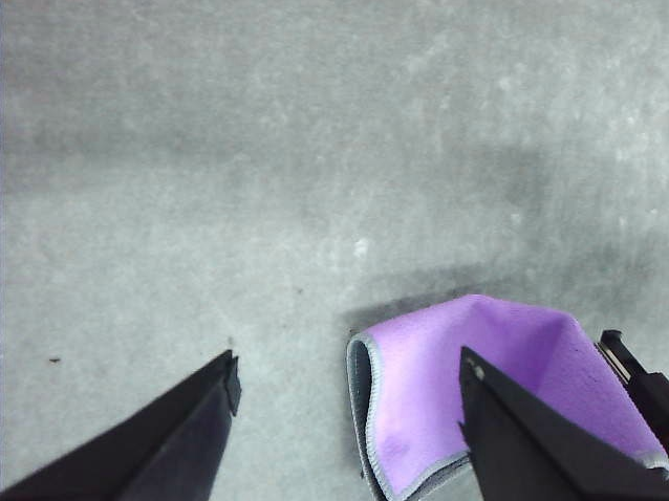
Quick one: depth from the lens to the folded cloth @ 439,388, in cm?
Its depth is about 28.4cm.

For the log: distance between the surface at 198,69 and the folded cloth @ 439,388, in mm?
Roughly 216mm.

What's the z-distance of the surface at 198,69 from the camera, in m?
It's about 0.216m away.

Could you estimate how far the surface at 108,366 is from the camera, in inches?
I'd estimate 8.4in.

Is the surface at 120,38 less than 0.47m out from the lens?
yes

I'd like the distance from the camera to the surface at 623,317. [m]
Close to 0.411m.

